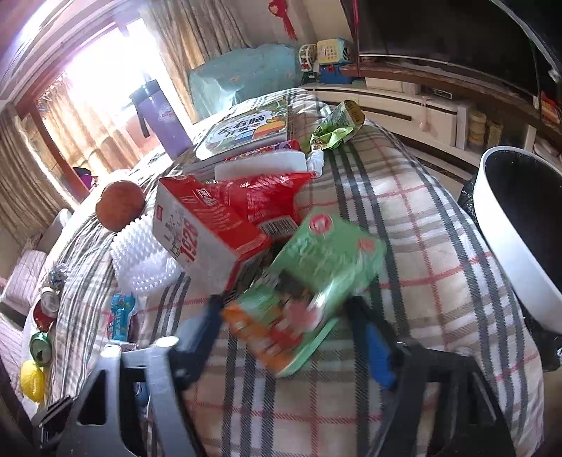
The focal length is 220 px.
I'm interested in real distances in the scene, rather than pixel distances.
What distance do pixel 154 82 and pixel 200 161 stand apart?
0.840 ft

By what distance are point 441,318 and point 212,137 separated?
14.86 inches

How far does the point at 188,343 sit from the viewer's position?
0.07 meters

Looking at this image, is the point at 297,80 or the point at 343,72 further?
the point at 297,80

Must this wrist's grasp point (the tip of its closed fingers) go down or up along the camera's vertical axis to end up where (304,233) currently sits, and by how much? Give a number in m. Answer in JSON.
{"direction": "up", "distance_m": 0.041}

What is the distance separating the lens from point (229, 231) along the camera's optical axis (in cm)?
11.7

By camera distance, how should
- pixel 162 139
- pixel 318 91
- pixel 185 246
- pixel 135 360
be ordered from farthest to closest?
pixel 318 91 → pixel 162 139 → pixel 185 246 → pixel 135 360

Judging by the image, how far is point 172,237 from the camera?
0.13 metres

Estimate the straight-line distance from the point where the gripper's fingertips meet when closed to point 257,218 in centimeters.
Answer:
5.7

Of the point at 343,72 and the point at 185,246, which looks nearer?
the point at 185,246

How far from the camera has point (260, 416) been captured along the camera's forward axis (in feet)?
0.30

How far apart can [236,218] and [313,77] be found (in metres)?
1.68

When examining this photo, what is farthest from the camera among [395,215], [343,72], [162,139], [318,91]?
[318,91]

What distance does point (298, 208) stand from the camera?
18.0 centimetres

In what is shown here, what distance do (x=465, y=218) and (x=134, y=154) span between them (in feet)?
12.90

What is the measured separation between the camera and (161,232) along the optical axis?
14.0 centimetres

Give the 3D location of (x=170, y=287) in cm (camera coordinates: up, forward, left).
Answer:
(-4.1, 17.0, 10.1)

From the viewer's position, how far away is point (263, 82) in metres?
1.27

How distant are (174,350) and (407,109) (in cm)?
119.3

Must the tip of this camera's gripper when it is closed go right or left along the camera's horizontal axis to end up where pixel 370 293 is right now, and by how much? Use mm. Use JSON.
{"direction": "right", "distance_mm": 49}

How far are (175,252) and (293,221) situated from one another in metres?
0.09

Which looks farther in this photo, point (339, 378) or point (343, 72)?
point (343, 72)

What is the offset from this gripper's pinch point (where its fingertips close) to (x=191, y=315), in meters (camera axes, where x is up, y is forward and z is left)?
(-0.018, 0.014, 0.071)

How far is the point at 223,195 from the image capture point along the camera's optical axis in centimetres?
14.3

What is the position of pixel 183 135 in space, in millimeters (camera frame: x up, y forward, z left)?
(227, 385, 217)

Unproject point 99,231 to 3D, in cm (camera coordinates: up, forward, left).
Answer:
(2.1, 32.9, 39.1)

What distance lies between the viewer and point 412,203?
14.6cm
